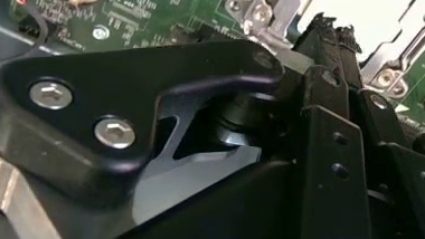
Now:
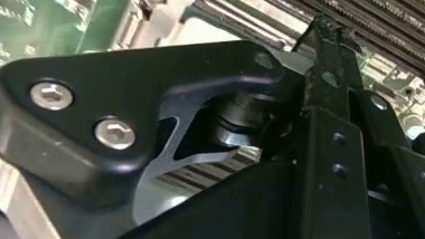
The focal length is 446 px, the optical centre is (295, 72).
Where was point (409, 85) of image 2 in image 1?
out of view
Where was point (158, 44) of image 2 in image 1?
out of view
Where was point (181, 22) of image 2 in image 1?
out of view
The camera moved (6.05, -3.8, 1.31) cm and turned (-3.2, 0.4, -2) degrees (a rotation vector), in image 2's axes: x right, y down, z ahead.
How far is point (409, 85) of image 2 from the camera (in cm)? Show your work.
In image 1: out of view, so can't triangulate
Estimated depth ~ 19.3 cm
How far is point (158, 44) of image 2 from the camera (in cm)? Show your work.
In image 1: out of view, so can't triangulate
Estimated depth ~ 17.9 cm
